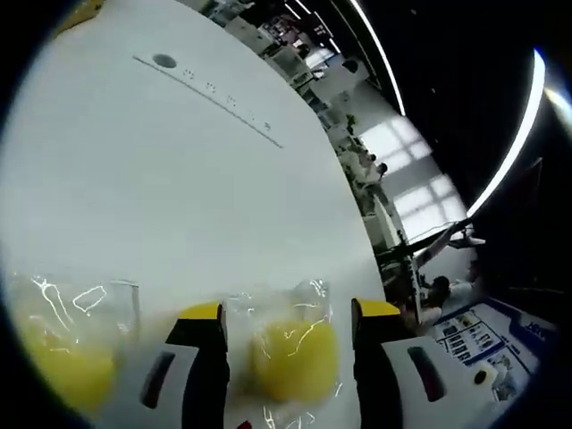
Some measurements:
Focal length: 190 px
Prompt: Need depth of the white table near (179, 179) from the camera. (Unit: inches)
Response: The camera is separated from the white table near (179, 179) by 5.3 in.

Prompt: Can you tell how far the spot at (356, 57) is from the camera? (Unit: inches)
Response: The camera is separated from the spot at (356, 57) by 163.6 in.

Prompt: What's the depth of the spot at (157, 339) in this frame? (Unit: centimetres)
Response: The camera is separated from the spot at (157, 339) by 7.2 cm.

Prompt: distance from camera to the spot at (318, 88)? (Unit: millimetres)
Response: The spot at (318, 88) appears at a camera distance of 2687 mm.

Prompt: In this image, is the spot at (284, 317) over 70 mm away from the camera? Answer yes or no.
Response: Yes

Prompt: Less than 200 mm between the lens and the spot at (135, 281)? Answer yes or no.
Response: Yes

